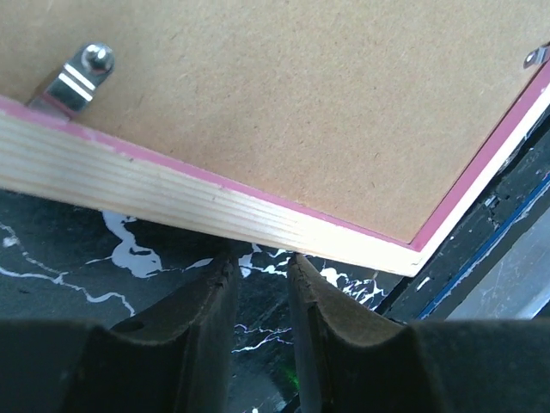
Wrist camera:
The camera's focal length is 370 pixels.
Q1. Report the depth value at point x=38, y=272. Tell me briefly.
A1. Approximately 107mm.

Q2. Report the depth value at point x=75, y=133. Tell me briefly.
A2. Approximately 85mm.

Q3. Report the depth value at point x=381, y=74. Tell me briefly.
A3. Approximately 134mm.

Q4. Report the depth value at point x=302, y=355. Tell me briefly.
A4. Approximately 99mm.

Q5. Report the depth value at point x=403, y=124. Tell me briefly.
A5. Approximately 157mm.

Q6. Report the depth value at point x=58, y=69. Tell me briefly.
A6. Approximately 81mm.

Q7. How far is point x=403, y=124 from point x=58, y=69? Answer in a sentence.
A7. The distance is about 127mm.

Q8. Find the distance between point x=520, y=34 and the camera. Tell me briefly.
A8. Roughly 166mm.

